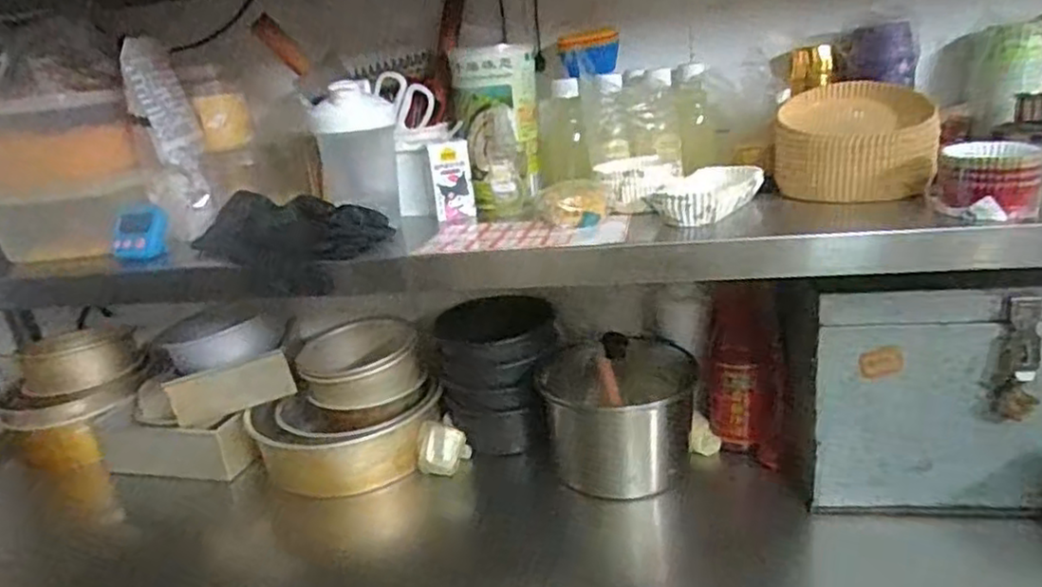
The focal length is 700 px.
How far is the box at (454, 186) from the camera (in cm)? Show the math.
Endpoints: (446, 141), (457, 222)
Physical span ≈ 9.5 cm
Span in the image = √((457 − 446)² + (222 − 141)²) = 82 px
Depth = focal length × physical span / span in the image = 700 × 9.5 / 82 = 81.1 cm
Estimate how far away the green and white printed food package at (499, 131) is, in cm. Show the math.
Endpoints: (490, 45), (505, 217)
Physical span ≈ 20.3 cm
Span in the image = √((505 − 490)² + (217 − 45)²) = 173 px
Depth = focal length × physical span / span in the image = 700 × 20.3 / 173 = 82.1 cm
